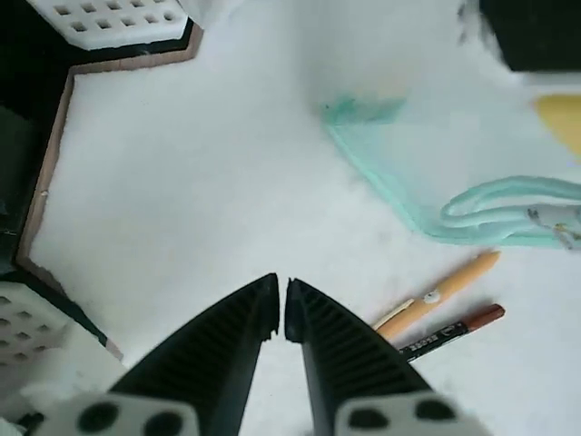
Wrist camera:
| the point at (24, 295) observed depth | 191 mm |
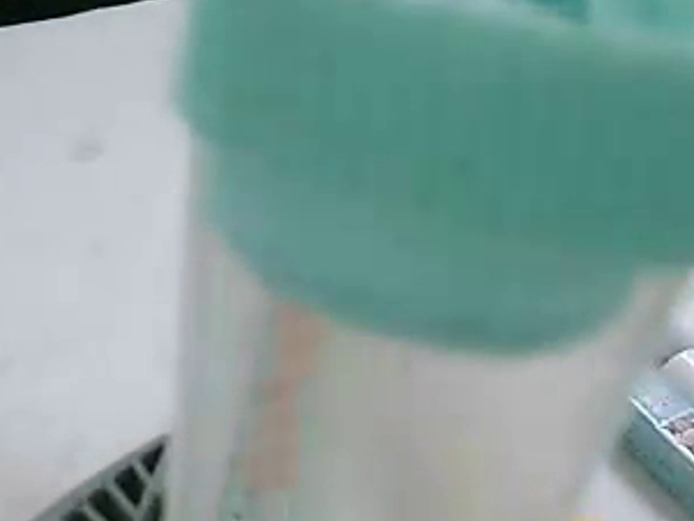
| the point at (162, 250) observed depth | 335 mm |
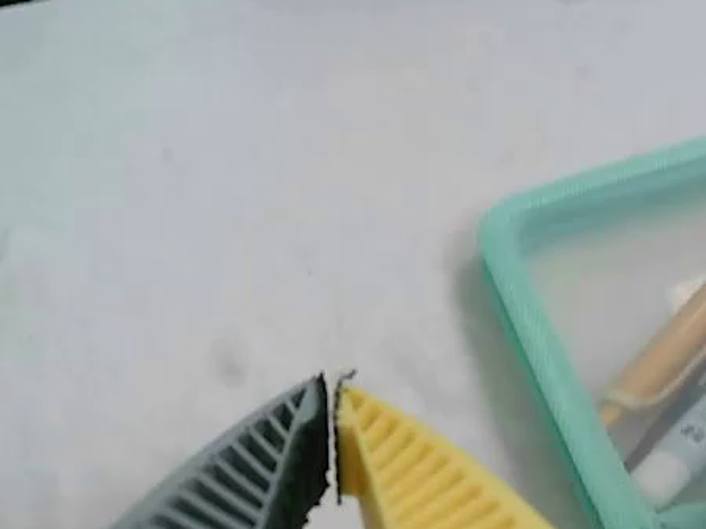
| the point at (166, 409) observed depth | 258 mm |
